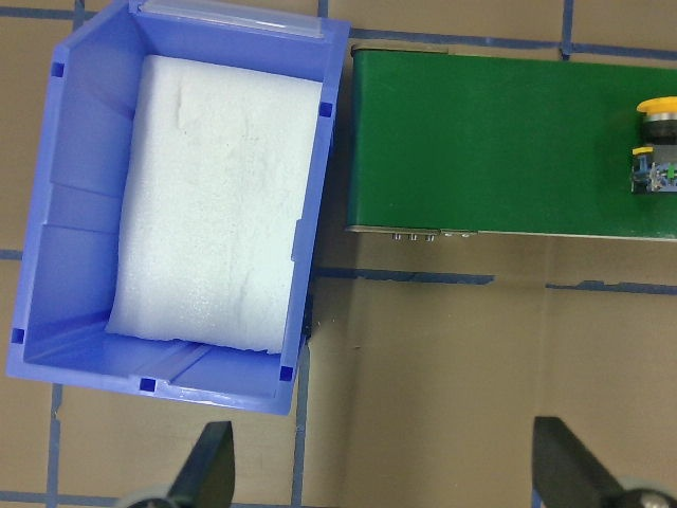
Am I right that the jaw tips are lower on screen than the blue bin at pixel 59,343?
Yes.
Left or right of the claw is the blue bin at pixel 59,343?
Left.
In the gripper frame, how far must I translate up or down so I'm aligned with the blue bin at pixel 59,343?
Down by 4 cm.
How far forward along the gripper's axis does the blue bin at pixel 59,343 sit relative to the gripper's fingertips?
Roughly 22 cm.
